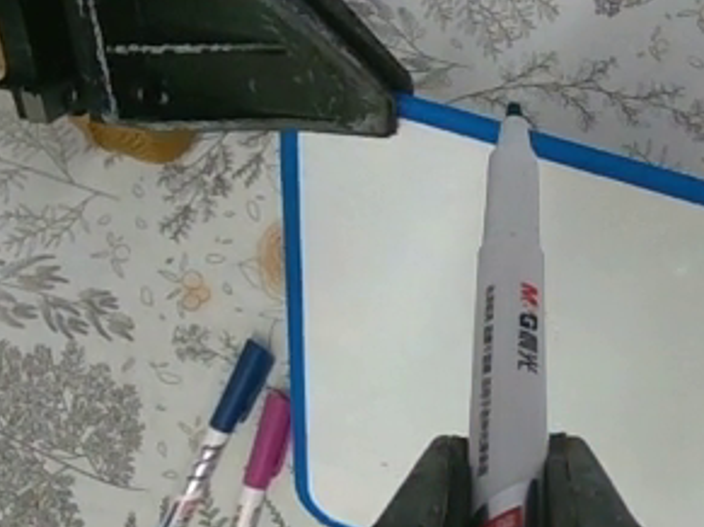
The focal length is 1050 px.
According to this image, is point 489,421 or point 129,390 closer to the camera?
point 489,421

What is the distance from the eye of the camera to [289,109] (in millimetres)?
304

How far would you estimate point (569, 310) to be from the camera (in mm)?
307

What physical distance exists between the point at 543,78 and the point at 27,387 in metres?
0.274

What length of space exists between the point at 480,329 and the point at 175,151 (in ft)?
1.175

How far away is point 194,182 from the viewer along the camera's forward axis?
498 millimetres

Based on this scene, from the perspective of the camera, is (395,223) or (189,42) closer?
(189,42)

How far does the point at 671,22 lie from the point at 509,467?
37.0 cm

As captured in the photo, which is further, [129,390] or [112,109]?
[129,390]

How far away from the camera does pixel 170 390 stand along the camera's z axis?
0.487 metres

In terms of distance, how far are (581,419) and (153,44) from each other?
0.170m

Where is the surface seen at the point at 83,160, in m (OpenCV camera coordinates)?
(-0.122, -0.047, 0.514)

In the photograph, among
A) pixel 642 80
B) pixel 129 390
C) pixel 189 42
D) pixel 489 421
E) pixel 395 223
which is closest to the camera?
pixel 489 421

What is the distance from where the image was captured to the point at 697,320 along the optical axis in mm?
288

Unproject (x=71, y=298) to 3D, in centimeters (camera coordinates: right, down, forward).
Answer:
(-12.6, 1.7, 50.6)

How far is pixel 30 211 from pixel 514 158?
393mm

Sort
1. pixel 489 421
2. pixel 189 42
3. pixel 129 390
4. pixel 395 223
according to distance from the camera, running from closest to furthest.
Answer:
pixel 489 421 → pixel 189 42 → pixel 395 223 → pixel 129 390

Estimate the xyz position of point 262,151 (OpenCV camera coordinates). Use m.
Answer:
(-0.038, -0.050, 0.491)

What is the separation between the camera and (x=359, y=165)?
12.69 inches

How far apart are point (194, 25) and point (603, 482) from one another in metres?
0.216

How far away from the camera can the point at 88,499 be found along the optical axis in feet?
1.608

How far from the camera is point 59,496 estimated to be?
49.4cm

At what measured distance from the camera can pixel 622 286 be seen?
0.963 feet
